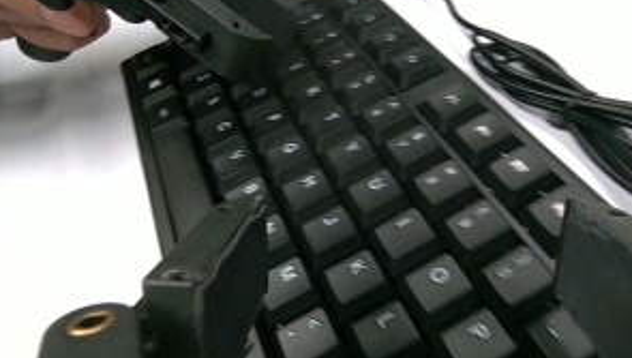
Prompt: the depth at the spot at pixel (174, 114)? Give it in millimeters.
Response: 207

Prompt: Give an estimate of the distance between the spot at pixel (286, 183) and the spot at pixel (530, 299). Give it in millimeters.
Response: 88

Prompt: Let me know the depth of the spot at pixel (112, 314). Give it in millimeters.
Response: 67

Prompt: Out of the spot at pixel (431, 213) and the spot at pixel (286, 183), which is closer in?
Response: spot at pixel (431, 213)

